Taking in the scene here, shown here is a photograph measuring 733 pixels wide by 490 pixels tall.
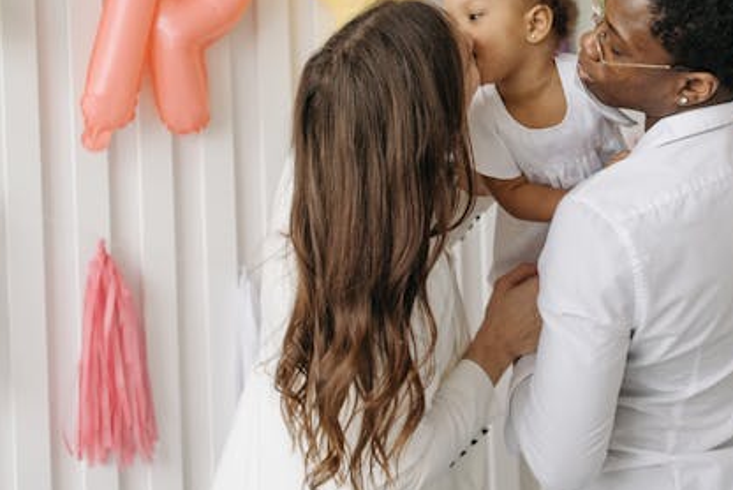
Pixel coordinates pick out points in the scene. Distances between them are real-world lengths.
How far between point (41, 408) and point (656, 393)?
0.92m

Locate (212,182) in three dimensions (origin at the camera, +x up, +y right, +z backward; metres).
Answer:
(0.10, -0.25, -1.96)

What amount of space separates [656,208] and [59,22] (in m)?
0.98

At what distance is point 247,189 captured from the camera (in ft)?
6.55

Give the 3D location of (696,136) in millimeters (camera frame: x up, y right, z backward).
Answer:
(121, 367, -1363)

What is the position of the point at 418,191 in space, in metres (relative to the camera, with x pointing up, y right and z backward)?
(0.06, 0.06, -1.38)

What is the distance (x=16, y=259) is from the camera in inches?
72.5

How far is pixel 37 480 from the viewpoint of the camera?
73.1 inches

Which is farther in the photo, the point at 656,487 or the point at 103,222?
the point at 103,222

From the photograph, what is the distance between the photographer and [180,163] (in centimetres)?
194

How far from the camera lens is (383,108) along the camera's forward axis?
1.37 metres

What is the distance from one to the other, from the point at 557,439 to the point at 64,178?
0.87m

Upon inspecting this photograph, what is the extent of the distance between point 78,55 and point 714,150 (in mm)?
977

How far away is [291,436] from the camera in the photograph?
1464mm

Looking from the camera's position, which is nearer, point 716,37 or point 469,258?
point 716,37

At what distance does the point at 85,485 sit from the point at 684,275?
1009 mm

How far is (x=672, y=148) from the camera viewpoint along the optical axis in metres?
1.36

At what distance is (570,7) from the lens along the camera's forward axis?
5.84 ft

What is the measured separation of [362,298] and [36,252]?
2.25ft

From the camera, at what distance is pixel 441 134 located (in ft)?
4.58

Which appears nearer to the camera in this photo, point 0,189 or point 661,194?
point 661,194
